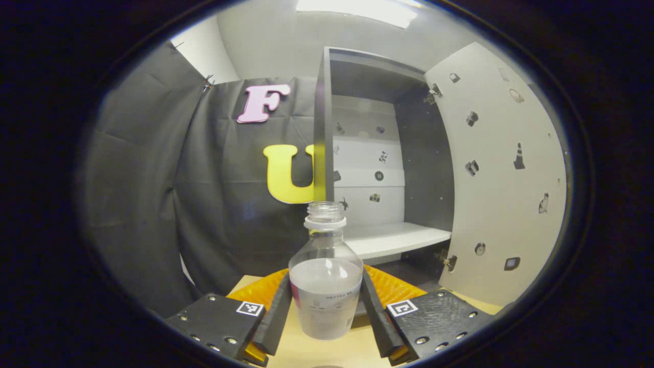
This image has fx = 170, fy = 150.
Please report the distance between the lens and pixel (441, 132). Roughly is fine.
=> About 419 mm
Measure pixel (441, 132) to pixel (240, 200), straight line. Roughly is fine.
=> About 901 mm
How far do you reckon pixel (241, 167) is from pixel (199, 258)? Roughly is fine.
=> About 631 mm
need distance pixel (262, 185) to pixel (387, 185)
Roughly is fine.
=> About 573 mm
